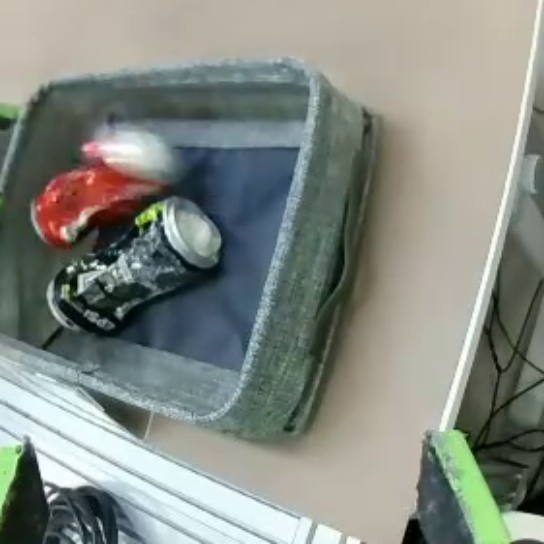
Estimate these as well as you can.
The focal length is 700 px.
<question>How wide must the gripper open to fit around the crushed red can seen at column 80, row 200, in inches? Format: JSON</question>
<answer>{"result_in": 1.9}</answer>
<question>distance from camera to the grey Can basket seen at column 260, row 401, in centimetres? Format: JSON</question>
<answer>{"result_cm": 40.0}</answer>
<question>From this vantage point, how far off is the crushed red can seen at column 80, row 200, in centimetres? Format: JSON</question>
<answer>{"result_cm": 53.0}</answer>
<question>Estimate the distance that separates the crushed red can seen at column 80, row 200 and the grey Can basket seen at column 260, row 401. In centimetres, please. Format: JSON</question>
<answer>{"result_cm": 22.5}</answer>
